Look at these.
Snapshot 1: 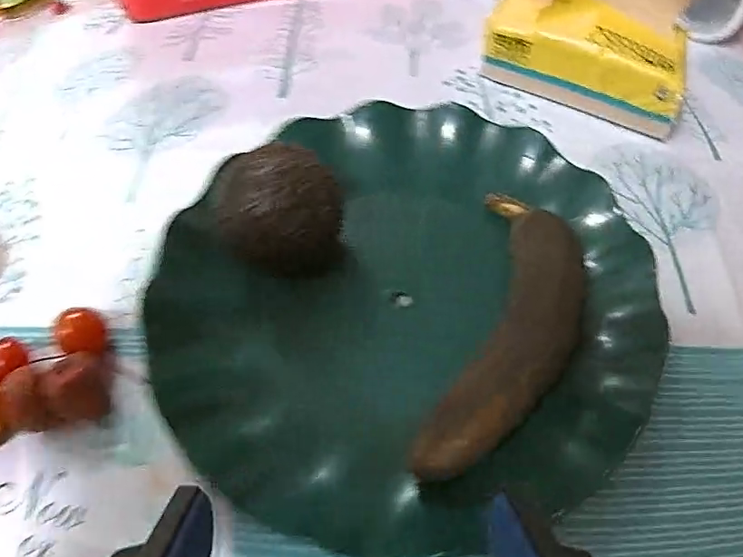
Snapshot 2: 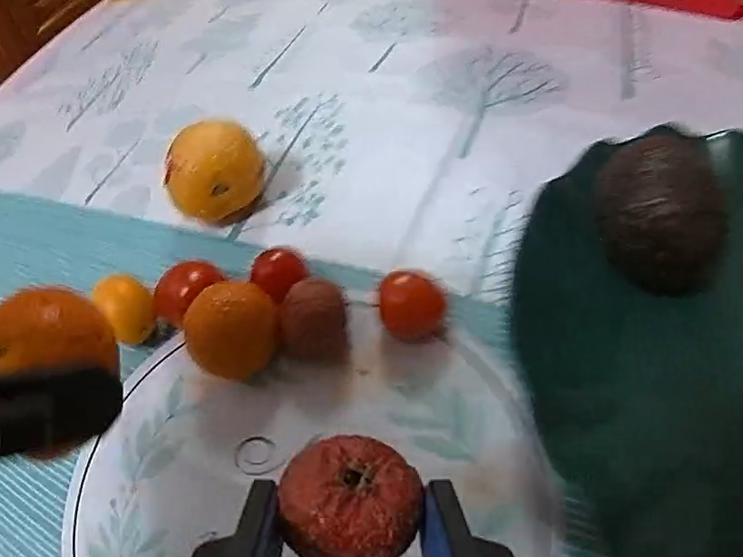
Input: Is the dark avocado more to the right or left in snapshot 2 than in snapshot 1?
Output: right
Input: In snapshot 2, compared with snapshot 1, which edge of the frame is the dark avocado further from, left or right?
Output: left
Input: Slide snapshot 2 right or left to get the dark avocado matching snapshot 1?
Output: left
